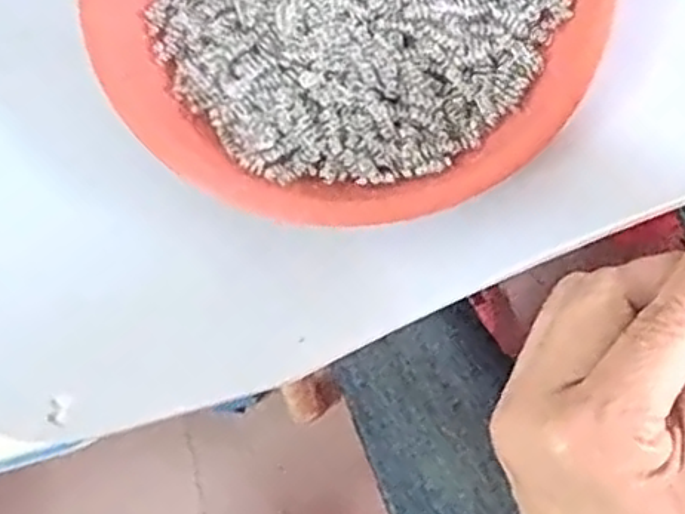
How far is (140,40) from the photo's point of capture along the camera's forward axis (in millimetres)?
343

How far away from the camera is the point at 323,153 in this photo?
31.9 centimetres

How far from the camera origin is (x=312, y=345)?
33.4 cm

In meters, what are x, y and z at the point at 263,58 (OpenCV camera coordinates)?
(-0.027, -0.073, 0.326)

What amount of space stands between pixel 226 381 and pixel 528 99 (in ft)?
0.50

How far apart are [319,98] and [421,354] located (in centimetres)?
23.2

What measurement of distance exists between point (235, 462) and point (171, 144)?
0.74m

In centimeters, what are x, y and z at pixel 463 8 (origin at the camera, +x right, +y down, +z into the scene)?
(4.7, -9.5, 32.5)

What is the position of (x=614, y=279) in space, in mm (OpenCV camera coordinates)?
(78, 6, 239)

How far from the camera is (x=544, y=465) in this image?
0.22 meters

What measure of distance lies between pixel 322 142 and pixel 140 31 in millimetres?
86

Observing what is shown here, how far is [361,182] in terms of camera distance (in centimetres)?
31.7

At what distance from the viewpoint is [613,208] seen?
335mm

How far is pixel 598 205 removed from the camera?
1.100 feet

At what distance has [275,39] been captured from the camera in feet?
1.07

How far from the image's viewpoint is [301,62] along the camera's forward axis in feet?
1.05
